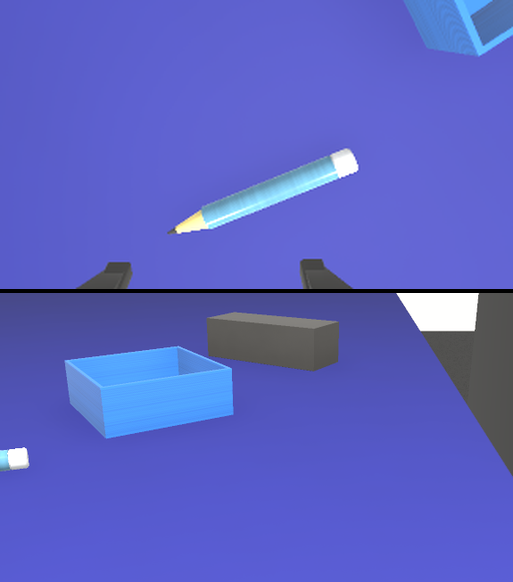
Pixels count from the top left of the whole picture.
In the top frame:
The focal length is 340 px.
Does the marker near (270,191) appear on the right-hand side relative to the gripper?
yes
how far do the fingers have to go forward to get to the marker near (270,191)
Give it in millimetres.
Still 56 millimetres.
